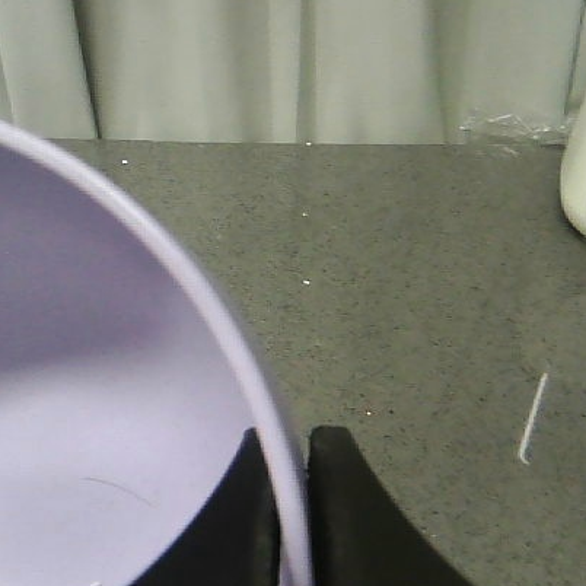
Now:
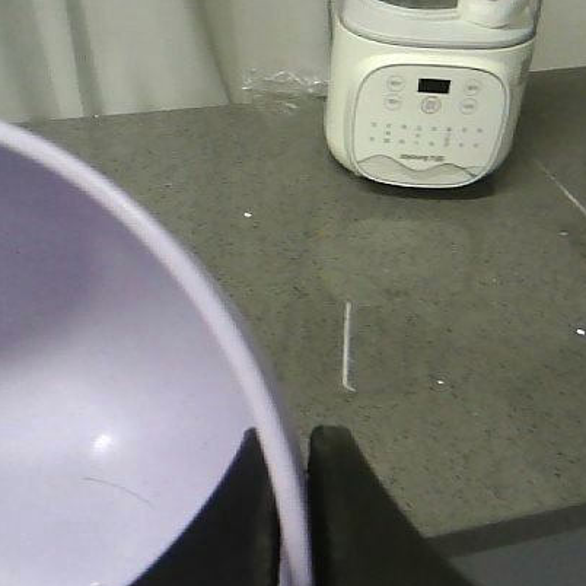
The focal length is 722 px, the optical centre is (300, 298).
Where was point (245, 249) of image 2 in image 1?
[465, 314]
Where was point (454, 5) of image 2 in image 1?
out of view
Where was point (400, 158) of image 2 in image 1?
out of view
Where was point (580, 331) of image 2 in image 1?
out of view
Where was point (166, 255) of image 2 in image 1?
moved
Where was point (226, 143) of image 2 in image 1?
[442, 187]
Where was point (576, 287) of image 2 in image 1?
out of view
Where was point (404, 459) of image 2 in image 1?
out of view
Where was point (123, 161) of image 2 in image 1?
[334, 195]
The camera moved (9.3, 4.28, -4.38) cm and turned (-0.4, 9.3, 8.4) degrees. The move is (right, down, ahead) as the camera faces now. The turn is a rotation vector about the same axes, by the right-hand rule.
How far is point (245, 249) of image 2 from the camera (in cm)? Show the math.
Match in image 1: (465, 314)
Lens distortion: small
Without the rotation = (465, 314) rotated by (0.4, -9.3, -8.4) degrees = (346, 293)
Shift in x = 346 − 245 = 101 px
Pixels from centre = 346 − 300 = 46 px
Depth = (focal length × move right − pixels from centre × move ahead) ÷ shift = (722 × 9.3 − 46 × (-4.38)) ÷ 101 = (6714.6 − (-201.48)) ÷ 101 = 6916.08 ÷ 101 = 68.5 cm
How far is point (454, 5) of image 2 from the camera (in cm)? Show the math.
Match in image 1: out of view, so can't triangulate
Depth by eye ≈ 72.0 cm
